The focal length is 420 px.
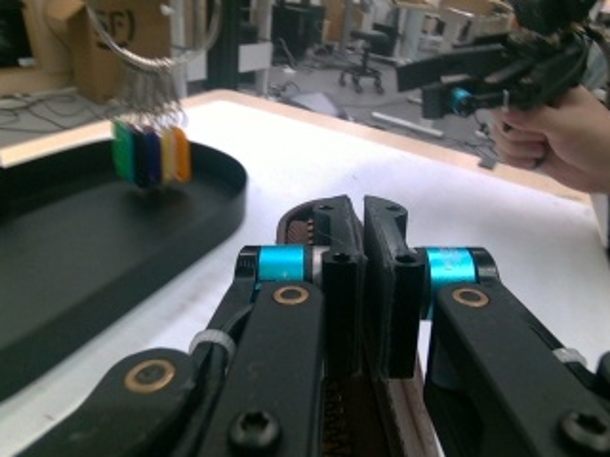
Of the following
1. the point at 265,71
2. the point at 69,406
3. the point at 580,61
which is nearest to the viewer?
the point at 69,406

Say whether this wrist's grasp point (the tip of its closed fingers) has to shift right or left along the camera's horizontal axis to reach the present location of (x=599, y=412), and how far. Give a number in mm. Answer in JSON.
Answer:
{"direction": "right", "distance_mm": 20}

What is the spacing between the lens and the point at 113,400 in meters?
0.05

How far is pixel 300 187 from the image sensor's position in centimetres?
39.7

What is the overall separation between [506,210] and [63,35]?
263.5cm

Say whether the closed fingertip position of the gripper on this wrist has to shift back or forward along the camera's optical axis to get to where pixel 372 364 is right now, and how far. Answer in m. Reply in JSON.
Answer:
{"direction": "back", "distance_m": 0.020}

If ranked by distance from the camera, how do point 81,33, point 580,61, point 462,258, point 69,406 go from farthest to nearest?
point 81,33 > point 580,61 > point 69,406 > point 462,258

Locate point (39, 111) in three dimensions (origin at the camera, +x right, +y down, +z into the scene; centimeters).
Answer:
(-134.6, -59.5, 213.4)

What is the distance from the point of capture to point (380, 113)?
2790 millimetres

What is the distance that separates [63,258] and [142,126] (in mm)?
110

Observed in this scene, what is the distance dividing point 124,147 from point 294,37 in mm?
3583

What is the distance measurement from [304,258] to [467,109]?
0.811 feet

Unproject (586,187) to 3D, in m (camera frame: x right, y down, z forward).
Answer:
(0.238, -0.035, 0.339)

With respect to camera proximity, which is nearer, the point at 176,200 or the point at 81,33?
the point at 176,200

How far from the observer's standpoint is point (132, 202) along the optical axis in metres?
0.34

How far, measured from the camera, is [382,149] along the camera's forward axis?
0.51 m

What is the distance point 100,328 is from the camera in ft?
0.73

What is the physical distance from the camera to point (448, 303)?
70 millimetres

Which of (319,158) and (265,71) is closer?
(319,158)

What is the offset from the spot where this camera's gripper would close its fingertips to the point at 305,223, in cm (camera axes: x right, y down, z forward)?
(-1.4, -0.9, 2.1)

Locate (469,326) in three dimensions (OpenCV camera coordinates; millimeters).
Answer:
(26, 15, 64)

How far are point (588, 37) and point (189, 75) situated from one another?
2.08 meters

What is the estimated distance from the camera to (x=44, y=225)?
0.985 ft

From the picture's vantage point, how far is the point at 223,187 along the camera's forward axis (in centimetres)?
36.9

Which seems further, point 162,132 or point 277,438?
point 162,132

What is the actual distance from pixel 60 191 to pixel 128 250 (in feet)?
0.33

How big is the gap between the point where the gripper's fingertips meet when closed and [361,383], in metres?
0.03
